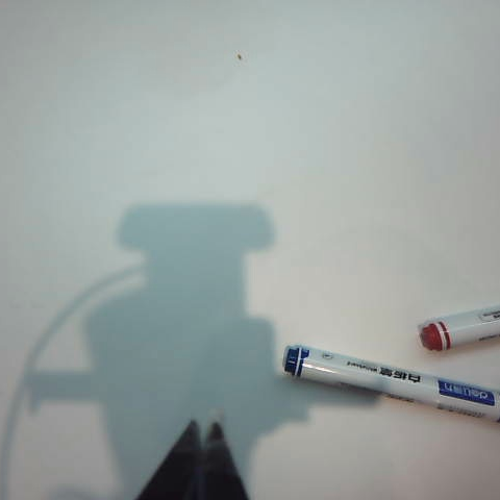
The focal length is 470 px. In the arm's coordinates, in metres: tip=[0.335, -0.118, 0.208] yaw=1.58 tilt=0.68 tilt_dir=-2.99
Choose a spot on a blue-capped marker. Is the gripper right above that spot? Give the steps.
Blue-capped marker: pixel (304, 361)
Spot straight below the gripper: (267, 371)
Error right in the image: about 0.021 m
Error up in the image: about 0.007 m
Image right, in the arm's axes = (cos(yaw), sin(yaw)) = (cos(1.58), sin(1.58)) = (-0.009, 1.000)
Image up, in the arm's axes = (-sin(yaw), cos(yaw)) = (-1.000, -0.009)
Move = error right * image right + error up * image up = 0.021 * (-0.009, 1.000) + 0.007 * (-1.000, -0.009) = (-0.007, 0.021) m
Target = tip + move = (0.335, -0.118) + (-0.007, 0.021) = (0.328, -0.097) m
Length of the move = sqrt((-0.007)^2 + 0.021^2) = 0.022 m
Lined up (within 0.02 m)? 0.022 >= 0.02, so no
